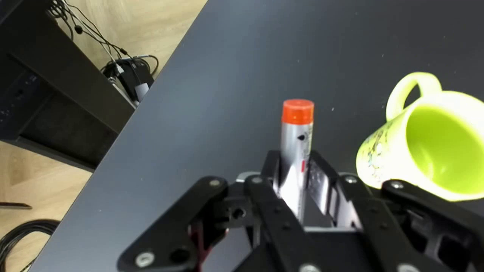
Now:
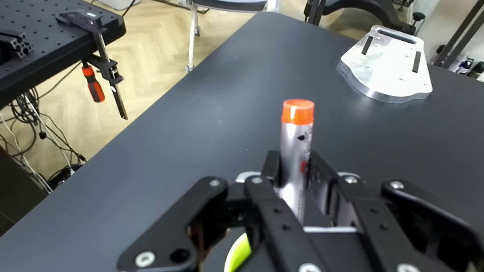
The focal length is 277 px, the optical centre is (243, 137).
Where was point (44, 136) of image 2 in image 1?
[81, 30]
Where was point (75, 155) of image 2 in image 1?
[114, 50]
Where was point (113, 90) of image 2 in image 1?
out of view
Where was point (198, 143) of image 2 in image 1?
[297, 11]
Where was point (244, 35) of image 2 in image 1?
out of view
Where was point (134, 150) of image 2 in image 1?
[227, 25]
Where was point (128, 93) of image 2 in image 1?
out of view
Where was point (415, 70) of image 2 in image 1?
out of view
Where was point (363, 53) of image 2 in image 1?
out of view
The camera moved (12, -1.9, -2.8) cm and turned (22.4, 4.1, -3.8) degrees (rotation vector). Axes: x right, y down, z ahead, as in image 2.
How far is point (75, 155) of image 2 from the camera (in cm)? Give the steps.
In image 1: (114, 50)
Lens distortion: small
With the camera's turn undone = (114, 50) rotated by (-22.4, -4.1, 3.8) degrees = (98, 151)
Disparity in x = 98 - 75 = 23 px
Pixels from centre = 98 - 243 = -145 px
Depth = (focal length × move right - pixels from centre × move ahead) / disparity = (277 × 12 - (-145) × (-2.8)) / 23 = (3324 - 406) / 23 = 2918 / 23 = 126.9 cm
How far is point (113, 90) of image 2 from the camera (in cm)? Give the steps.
In image 1: out of view, so can't triangulate
Depth ≈ 60.2 cm
